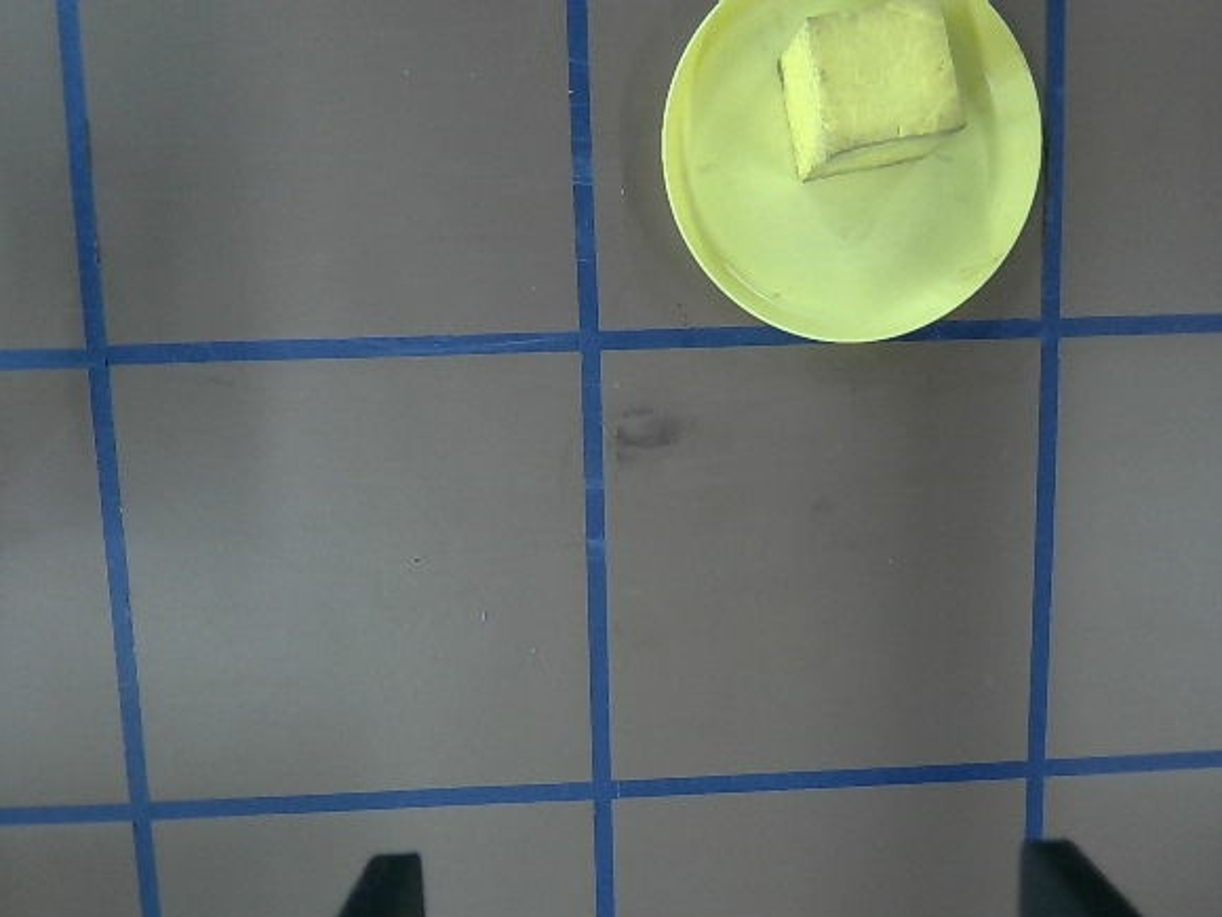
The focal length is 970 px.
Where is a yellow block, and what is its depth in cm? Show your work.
Pixel: (873, 91)
Edge pixels: (784, 101), (954, 68)
Apparent span = √((954 - 784)² + (101 - 68)²) = 173 px
Real span ≈ 7.9 cm
Depth = focal length × real span / apparent span = 970 × 7.9 / 173 = 44.3 cm
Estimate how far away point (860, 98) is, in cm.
42.7
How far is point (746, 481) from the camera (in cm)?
51.0
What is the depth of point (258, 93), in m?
0.471
